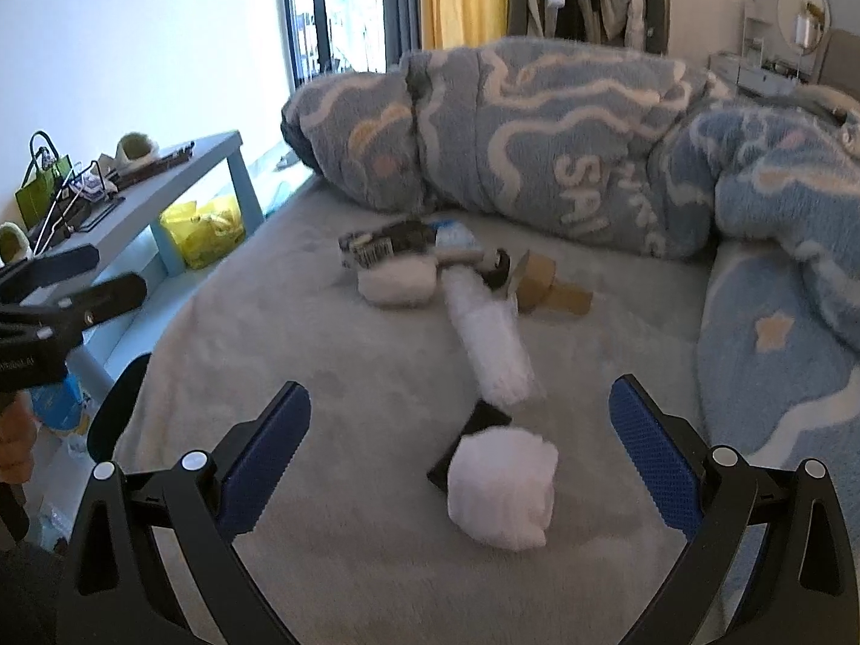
direct distance the grey bed sheet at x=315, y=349–the white roll at x=490, y=343:
122 mm
width across the white roll:
35 mm
farther of the white roll and the white crumpled wad:
The white roll
Euclidean distance the blanket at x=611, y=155 to the white crumpled wad at x=500, y=487:
330 mm
the grey bed sheet camera range:
241 mm
range to the blanket:
348 mm
